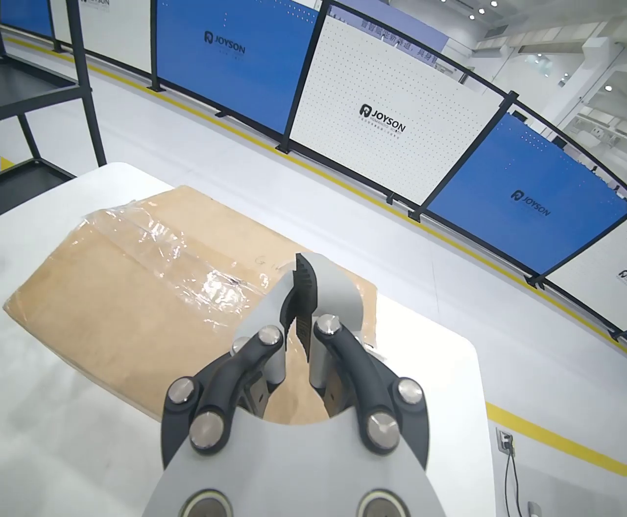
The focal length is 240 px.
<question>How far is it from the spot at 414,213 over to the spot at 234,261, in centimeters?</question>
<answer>236.9 centimeters.</answer>
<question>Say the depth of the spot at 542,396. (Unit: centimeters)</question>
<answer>142.8 centimeters.</answer>
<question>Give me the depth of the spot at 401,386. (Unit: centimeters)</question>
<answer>6.9 centimeters.</answer>
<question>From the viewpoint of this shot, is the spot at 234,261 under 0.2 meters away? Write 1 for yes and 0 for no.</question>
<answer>0</answer>
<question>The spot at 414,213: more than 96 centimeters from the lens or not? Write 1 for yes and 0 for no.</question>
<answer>1</answer>
